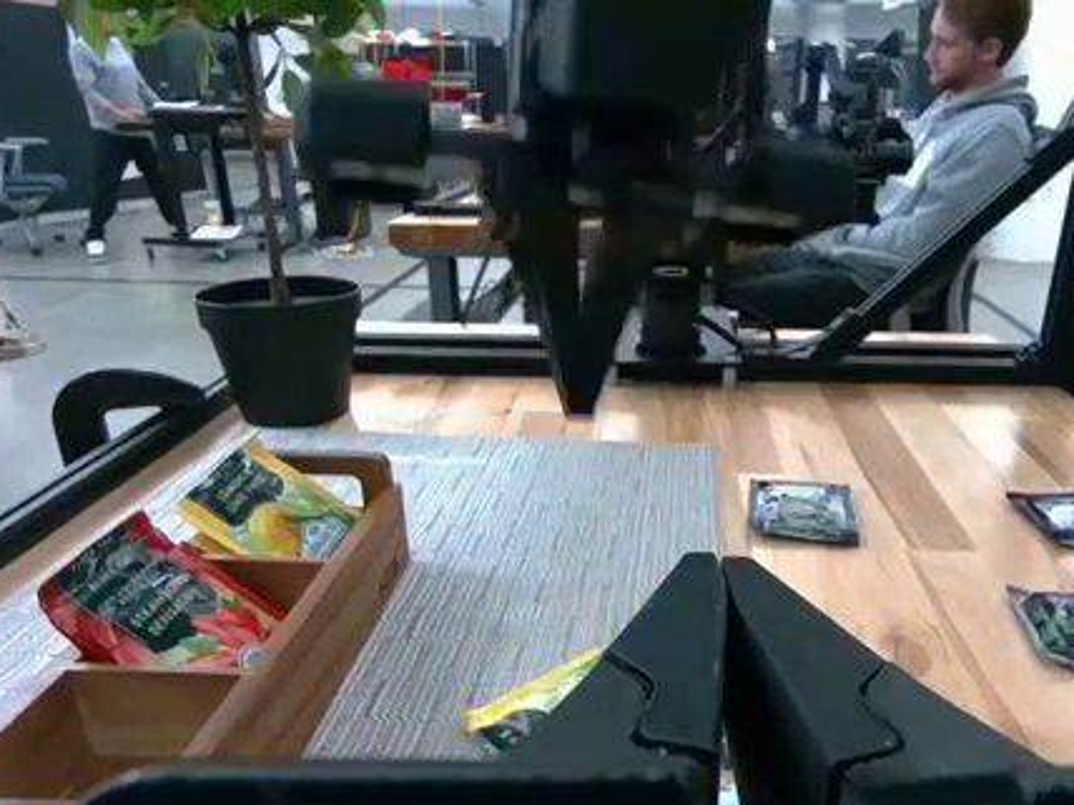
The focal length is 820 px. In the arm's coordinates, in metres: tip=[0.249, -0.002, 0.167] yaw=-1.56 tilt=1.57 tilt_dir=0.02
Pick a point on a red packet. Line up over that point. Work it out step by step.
Red packet: pixel (159, 603)
Spot straight below the gripper: below the picture
Gap right in the picture ≈ -0.208 m
Gap up in the picture ≈ 0.180 m
Picture right, in the arm's axes = (cos(yaw), sin(yaw)) = (cos(-1.56), sin(-1.56)) = (0.011, -1.000)
Picture up, in the arm's axes = (-sin(yaw), cos(yaw)) = (1.000, 0.011)
Move = gap right * picture right + gap up * picture up = -0.208 * (0.011, -1.000) + 0.180 * (1.000, 0.011) = (0.178, 0.210) m
New position = tip + move = (0.249, -0.002) + (0.178, 0.210) = (0.427, 0.208) m
Distance to move = sqrt(0.178^2 + 0.210^2) = 0.275 m
Already lined up (within 0.02 m)? 0.275 >= 0.02, so no
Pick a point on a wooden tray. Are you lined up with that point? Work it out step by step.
Wooden tray: pixel (329, 623)
Spot straight below the gripper: below the picture
Gap right in the picture ≈ -0.151 m
Gap up in the picture ≈ 0.202 m
Picture right, in the arm's axes = (cos(yaw), sin(yaw)) = (cos(-1.56), sin(-1.56)) = (0.011, -1.000)
Picture up, in the arm's axes = (-sin(yaw), cos(yaw)) = (1.000, 0.011)
Move = gap right * picture right + gap up * picture up = -0.151 * (0.011, -1.000) + 0.202 * (1.000, 0.011) = (0.200, 0.153) m
New position = tip + move = (0.249, -0.002) + (0.200, 0.153) = (0.449, 0.151) m
Distance to move = sqrt(0.200^2 + 0.153^2) = 0.252 m
Lined up (within 0.02 m)? 0.252 >= 0.02, so no
